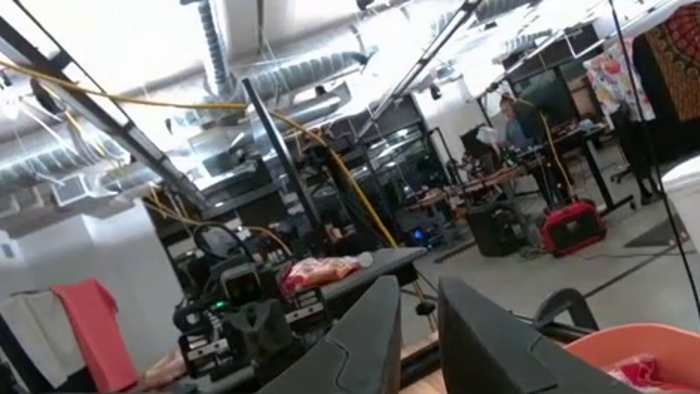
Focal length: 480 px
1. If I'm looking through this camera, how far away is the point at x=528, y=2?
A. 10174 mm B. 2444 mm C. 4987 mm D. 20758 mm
C.
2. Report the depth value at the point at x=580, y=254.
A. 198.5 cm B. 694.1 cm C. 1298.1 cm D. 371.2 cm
D.
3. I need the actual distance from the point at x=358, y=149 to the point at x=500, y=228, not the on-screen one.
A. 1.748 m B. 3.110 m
A.
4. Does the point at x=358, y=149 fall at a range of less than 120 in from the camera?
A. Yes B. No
B.
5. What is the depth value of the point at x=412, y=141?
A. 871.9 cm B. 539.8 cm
B.
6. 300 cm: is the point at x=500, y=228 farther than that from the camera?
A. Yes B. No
A.
